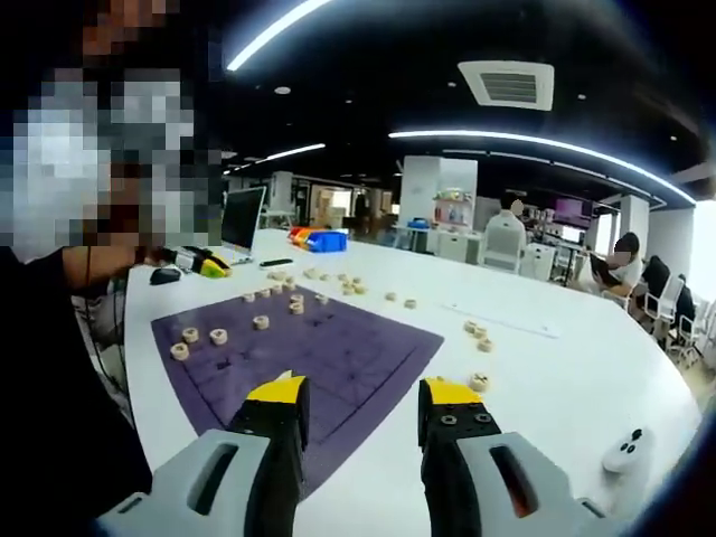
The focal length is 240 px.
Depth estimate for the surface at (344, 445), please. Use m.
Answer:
That's 0.168 meters.
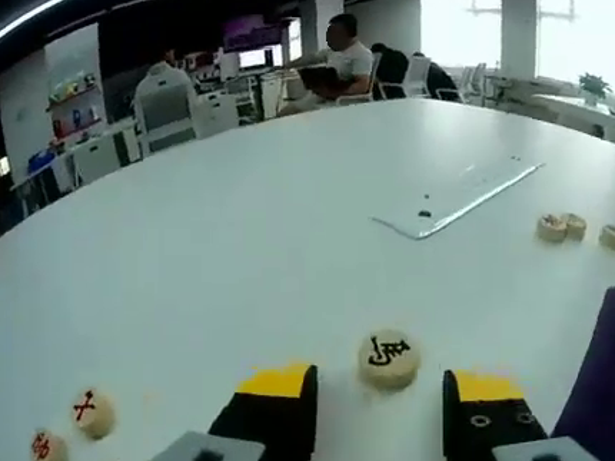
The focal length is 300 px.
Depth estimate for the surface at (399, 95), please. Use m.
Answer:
That's 2.973 meters.
